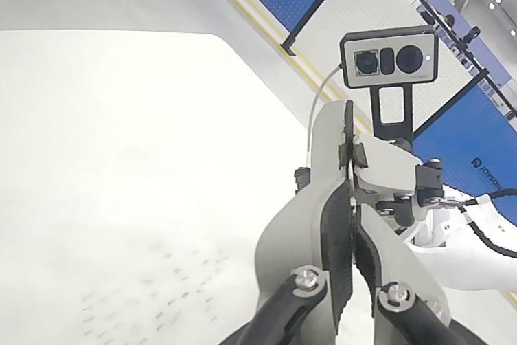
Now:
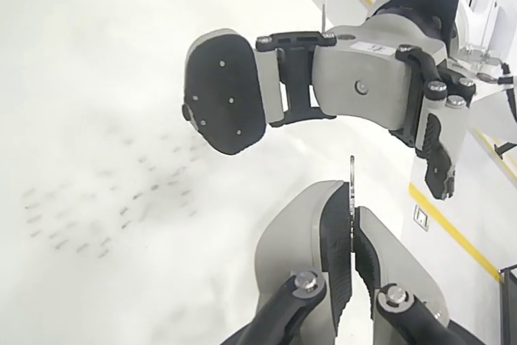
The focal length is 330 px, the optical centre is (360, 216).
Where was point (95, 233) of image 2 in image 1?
[135, 333]
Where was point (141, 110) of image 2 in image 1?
[180, 229]
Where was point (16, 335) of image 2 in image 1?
out of view
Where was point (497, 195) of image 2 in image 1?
[484, 301]
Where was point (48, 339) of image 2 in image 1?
out of view
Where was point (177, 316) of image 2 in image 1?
out of view
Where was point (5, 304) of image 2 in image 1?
out of view
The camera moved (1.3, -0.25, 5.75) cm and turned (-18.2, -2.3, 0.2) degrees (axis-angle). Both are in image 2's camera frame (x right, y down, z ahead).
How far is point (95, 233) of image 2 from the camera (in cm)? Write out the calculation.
In image 1: (135, 333)
Lens distortion: too large to triangulate
Estimated depth ≈ 21.1 cm
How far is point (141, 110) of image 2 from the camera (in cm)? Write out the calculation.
In image 1: (180, 229)
Lens distortion: too large to triangulate
Estimated depth ≈ 26.6 cm
